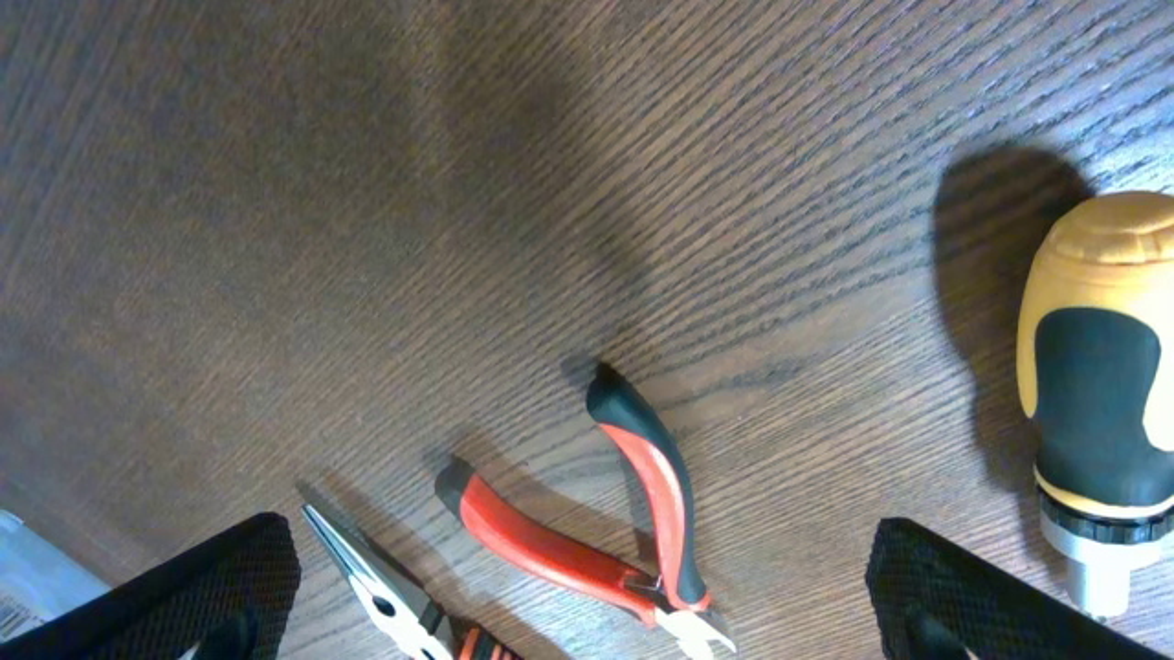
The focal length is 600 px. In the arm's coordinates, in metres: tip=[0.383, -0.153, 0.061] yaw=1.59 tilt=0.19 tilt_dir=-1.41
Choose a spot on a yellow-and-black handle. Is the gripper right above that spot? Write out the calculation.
Yellow-and-black handle: at (1101, 349)
Where the gripper would land: (633, 346)
Error right in the image: about 0.087 m
Error up in the image: about 0.022 m
Image right, in the arm's axes = (cos(yaw), sin(yaw)) = (cos(1.59), sin(1.59)) = (-0.019, 1.000)
Image up, in the arm's axes = (-sin(yaw), cos(yaw)) = (-1.000, -0.019)
Move = error right * image right + error up * image up = 0.087 * (-0.019, 1.000) + 0.022 * (-1.000, -0.019) = (-0.024, 0.087) m
Target = tip + move = (0.383, -0.153) + (-0.024, 0.087) = (0.359, -0.066) m
Length of the move = sqrt((-0.024)^2 + 0.087^2) = 0.090 m
Lined up (within 0.02 m)? 0.090 >= 0.02, so no
